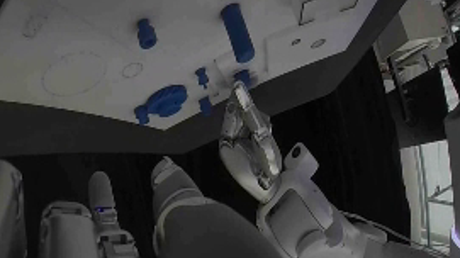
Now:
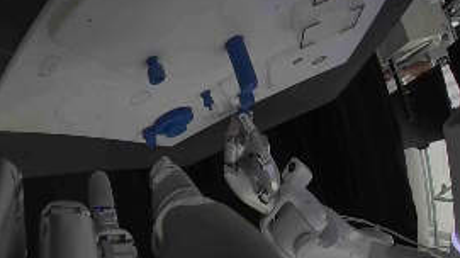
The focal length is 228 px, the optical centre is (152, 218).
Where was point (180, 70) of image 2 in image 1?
[173, 38]
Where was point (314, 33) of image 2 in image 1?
[314, 8]
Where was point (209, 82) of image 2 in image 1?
[204, 58]
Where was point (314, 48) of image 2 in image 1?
[313, 27]
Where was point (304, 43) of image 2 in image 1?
[303, 19]
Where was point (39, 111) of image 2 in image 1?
[25, 78]
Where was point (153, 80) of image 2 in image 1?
[144, 43]
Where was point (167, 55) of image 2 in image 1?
[159, 19]
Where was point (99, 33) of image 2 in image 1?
out of view
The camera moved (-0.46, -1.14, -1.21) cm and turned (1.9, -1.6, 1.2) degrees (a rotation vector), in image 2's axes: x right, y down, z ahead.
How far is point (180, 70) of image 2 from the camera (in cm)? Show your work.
Match in image 1: (173, 38)
Lens distortion: too large to triangulate
Estimated depth ~ 18.7 cm
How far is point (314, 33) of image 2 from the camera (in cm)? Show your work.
Match in image 1: (314, 8)
Lens distortion: too large to triangulate
Estimated depth ~ 15.6 cm
